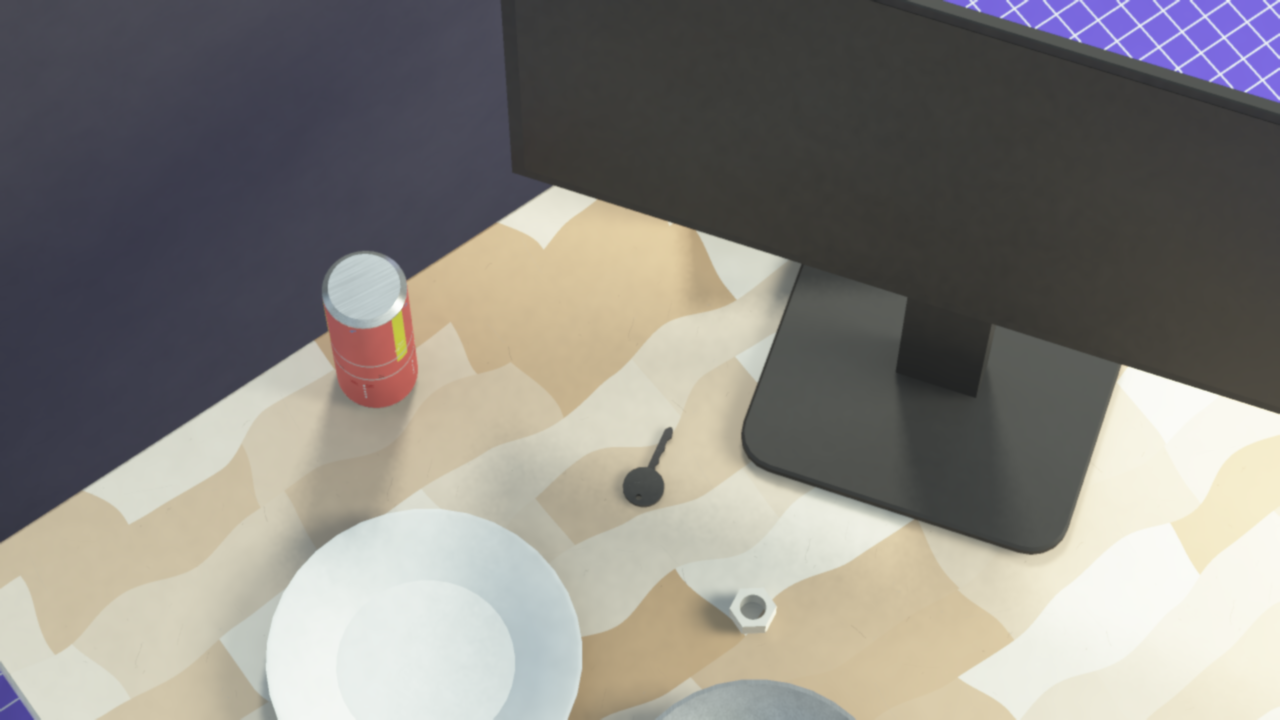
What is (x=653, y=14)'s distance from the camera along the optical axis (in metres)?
2.058

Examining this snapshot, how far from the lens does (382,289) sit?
2.286 meters

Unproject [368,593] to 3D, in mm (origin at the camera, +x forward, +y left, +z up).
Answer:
(2341, 172, -148)

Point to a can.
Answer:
(370,329)

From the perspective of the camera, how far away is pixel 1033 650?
2.332 meters

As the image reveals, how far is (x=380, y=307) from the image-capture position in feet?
7.483

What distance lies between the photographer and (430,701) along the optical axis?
2.313 m

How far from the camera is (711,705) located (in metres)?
2.289

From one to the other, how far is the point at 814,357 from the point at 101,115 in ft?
1.928

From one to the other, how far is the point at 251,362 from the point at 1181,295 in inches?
47.39

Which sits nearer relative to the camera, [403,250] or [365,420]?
[365,420]

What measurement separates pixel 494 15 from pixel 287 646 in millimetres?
767

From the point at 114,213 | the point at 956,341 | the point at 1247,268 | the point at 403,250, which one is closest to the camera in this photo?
the point at 1247,268

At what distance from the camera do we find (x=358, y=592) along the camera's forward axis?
233.9 centimetres

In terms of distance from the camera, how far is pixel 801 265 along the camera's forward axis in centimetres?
243.2

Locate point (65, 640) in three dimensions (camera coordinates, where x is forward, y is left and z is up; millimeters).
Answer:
(2334, 364, -178)

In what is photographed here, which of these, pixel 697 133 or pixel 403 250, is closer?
pixel 697 133

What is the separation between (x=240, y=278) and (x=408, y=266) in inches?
9.04

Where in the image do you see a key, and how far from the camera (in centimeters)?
(647,478), 237.6 centimeters
